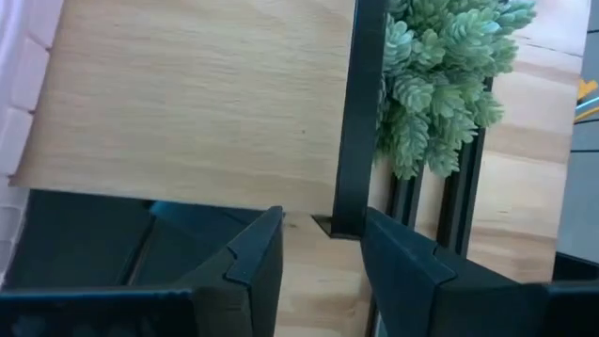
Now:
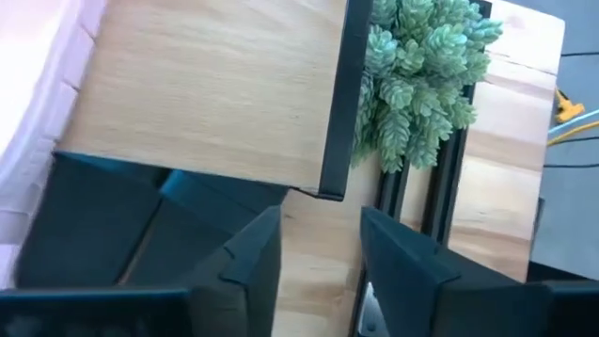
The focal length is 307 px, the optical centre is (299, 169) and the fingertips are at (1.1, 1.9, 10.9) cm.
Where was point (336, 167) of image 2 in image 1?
[352, 187]
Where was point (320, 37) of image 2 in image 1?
[321, 32]
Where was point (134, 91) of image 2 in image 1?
[103, 110]
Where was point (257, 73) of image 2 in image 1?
[250, 81]
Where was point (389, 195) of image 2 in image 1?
[403, 201]
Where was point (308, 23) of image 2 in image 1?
[307, 15]
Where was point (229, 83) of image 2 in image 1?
[218, 94]
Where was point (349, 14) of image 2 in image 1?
[360, 4]
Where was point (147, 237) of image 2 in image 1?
[142, 256]
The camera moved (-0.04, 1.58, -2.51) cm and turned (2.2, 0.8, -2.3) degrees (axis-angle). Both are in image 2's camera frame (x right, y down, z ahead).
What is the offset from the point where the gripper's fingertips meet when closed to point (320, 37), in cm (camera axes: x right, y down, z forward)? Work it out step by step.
Match in image 1: (321, 32)
Lens distortion: small, but the parallax is too slight for a reliable depth
Estimated depth ~ 16.4 cm
Right of the camera = (x - centre x) * depth / focal length = (320 - 299) * 16.4 / 307 = 1.1 cm
Down from the camera = (y - centre y) * depth / focal length = (37 - 169) * 16.4 / 307 = -7.1 cm
From the fingertips = (right, down, depth) - fingertips = (1.1, -7.1, 16.4) - (1.1, 1.9, 10.9) = (0.0, -9.0, 5.5) cm
If I closed now, would that point be between the fingertips? no
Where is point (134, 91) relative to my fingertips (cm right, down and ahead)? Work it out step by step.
Match in image 1: (103, 110)
Lens distortion: small
Corrected for the turn = (103, 110) rotated by (-2.2, -0.8, 2.3) degrees = (101, 114)
Shift in x = 101 - 134 = -33 px
Pixels from centre = 101 - 299 = -198 px
Depth = (focal length * move right - pixels from centre * move ahead) / shift = (307 * (-0.04) - (-198) * (-2.51)) / (-33) = (-12.28 - 496.98) / (-33) = -509.26 / (-33) = 15.4 cm
Right of the camera = (x - centre x) * depth / focal length = (134 - 299) * 15.4 / 307 = -8.3 cm
Down from the camera = (y - centre y) * depth / focal length = (91 - 169) * 15.4 / 307 = -3.9 cm
From the fingertips = (right, down, depth) - fingertips = (-8.3, -3.9, 15.4) - (1.1, 1.9, 10.9) = (-9.4, -5.8, 4.5) cm
If I closed now, would that point be between the fingertips? no
